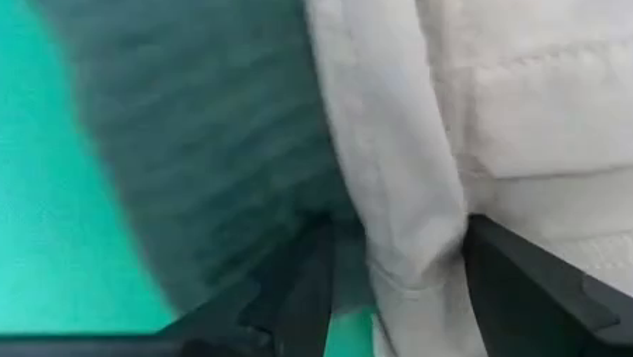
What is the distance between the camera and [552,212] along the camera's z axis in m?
0.10

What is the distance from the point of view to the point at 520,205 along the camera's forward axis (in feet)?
0.34

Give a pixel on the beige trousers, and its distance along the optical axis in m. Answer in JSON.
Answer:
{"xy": [403, 225], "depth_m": 0.099}

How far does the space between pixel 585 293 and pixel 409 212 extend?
0.04m

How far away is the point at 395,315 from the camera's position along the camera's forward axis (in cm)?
11.0

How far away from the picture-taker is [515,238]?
0.09 m

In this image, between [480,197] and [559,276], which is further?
[480,197]

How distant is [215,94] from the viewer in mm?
99

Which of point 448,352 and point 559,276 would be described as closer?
point 559,276

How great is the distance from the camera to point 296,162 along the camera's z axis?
0.348 ft

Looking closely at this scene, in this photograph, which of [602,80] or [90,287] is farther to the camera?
[90,287]

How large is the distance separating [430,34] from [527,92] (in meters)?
0.03

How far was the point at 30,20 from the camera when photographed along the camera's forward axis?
0.10m

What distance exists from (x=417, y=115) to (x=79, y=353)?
72mm

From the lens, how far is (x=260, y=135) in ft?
0.34

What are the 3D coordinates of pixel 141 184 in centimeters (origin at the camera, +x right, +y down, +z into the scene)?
(-3.9, 0.1, 10.7)

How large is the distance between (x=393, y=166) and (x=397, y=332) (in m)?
0.04

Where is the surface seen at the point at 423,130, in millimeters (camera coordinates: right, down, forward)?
(22, -10, 92)
